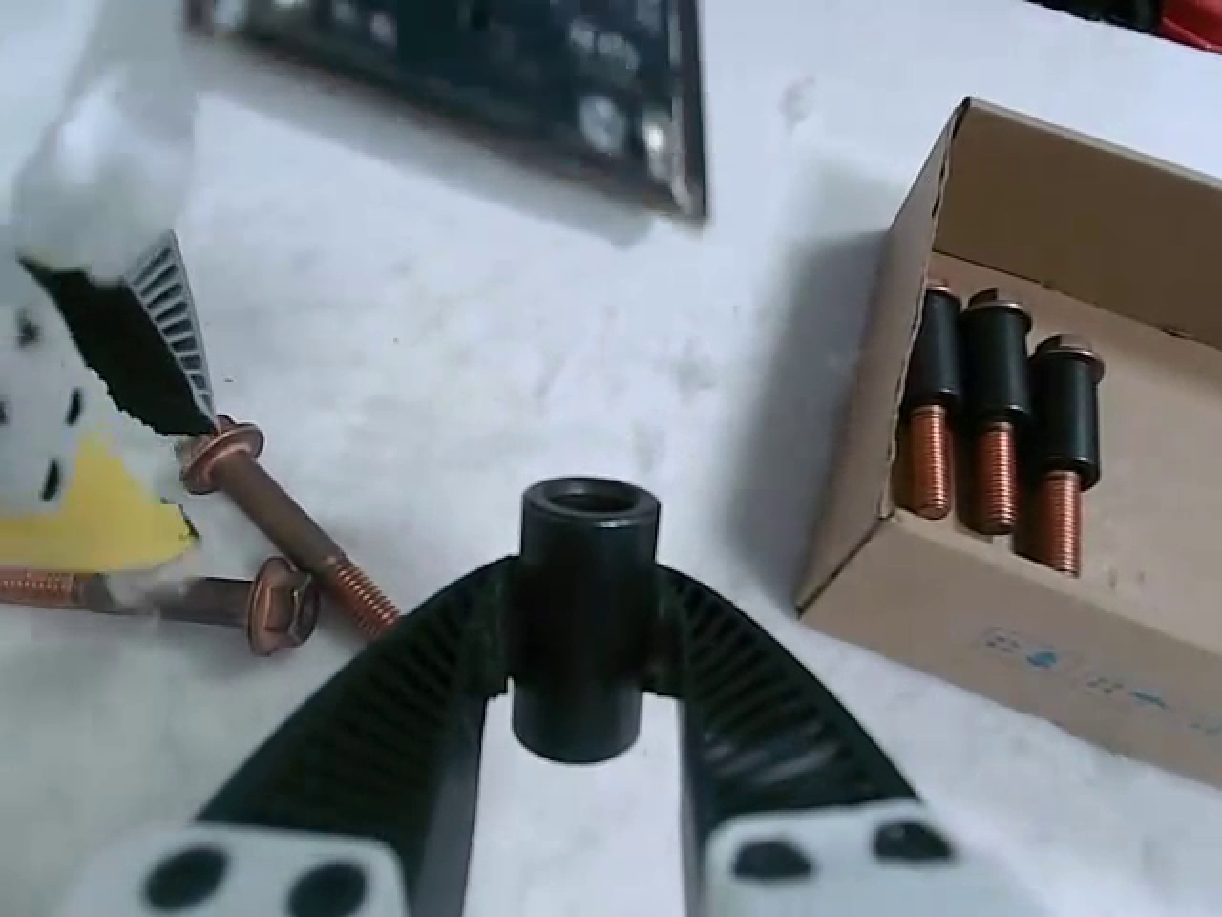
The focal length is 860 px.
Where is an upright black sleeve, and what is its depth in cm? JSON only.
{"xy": [590, 554], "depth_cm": 11.8}
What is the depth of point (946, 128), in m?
0.240
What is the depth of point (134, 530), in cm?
14.9
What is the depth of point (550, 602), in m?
0.121
